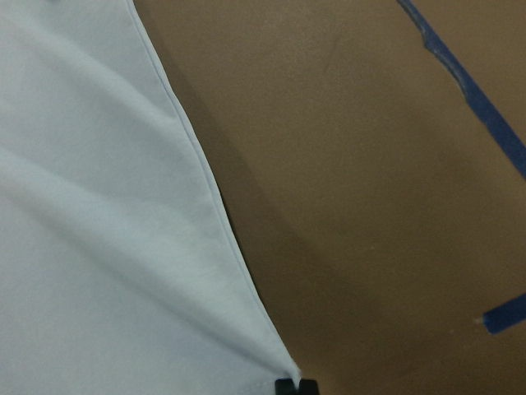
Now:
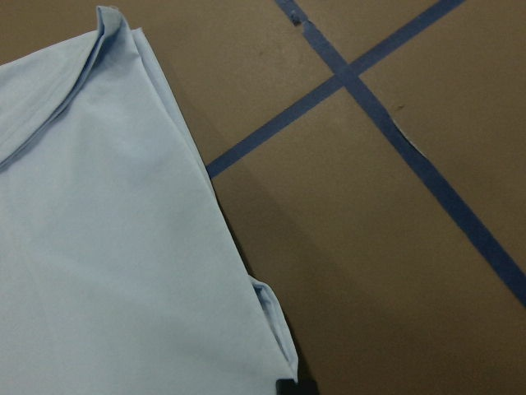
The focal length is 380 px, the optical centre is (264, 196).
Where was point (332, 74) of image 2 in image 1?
out of view
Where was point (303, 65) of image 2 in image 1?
out of view
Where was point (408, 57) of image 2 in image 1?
out of view
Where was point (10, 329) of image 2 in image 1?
out of view
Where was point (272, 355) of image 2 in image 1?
out of view
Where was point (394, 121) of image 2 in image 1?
out of view
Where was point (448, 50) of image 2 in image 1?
out of view
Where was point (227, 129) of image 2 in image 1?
out of view
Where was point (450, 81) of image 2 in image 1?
out of view
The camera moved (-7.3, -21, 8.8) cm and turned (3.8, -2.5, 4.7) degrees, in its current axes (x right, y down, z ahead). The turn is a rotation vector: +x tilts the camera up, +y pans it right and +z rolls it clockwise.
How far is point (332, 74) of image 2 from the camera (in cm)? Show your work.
Same point in image 1: out of view, so can't triangulate
Depth by eye ≈ 23.4 cm
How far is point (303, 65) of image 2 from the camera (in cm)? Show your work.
Same point in image 1: out of view, so can't triangulate
Depth by eye ≈ 24.3 cm
